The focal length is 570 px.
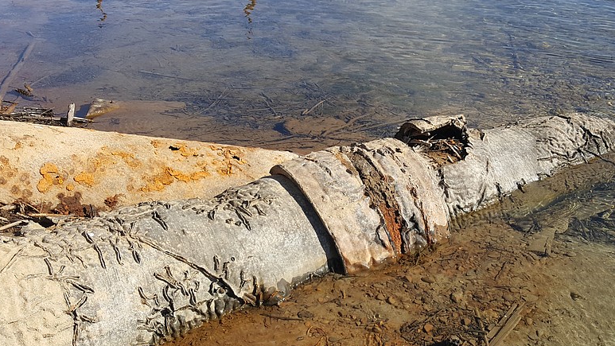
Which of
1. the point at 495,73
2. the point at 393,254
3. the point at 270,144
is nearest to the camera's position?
the point at 393,254

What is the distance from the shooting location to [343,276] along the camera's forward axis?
419 centimetres

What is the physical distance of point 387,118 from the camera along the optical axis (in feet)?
23.4

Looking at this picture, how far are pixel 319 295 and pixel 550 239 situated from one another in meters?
2.15

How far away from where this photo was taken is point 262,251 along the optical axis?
391 cm

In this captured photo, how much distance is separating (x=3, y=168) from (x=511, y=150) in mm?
4233

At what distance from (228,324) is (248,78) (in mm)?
5204

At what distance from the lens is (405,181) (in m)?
4.24

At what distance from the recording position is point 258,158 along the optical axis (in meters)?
5.07

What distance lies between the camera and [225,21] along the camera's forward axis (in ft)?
35.4

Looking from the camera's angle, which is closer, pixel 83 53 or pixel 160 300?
pixel 160 300

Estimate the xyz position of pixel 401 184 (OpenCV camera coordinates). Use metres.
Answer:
(0.70, 0.08, 4.22)

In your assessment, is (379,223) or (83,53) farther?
(83,53)

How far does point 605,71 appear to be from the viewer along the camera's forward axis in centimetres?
813

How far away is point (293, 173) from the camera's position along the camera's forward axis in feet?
13.6

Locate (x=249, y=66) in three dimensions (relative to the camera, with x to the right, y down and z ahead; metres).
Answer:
(-0.88, -1.64, 8.86)

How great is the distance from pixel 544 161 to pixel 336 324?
2.86 m

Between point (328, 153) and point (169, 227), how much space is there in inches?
51.5

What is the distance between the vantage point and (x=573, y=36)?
9452 millimetres

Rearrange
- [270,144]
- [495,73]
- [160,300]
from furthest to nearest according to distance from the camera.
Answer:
[495,73] > [270,144] > [160,300]

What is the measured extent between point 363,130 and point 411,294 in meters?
3.11

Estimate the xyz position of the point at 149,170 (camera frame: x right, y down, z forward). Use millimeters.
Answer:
(-1247, -19, 4659)

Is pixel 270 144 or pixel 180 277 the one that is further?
pixel 270 144
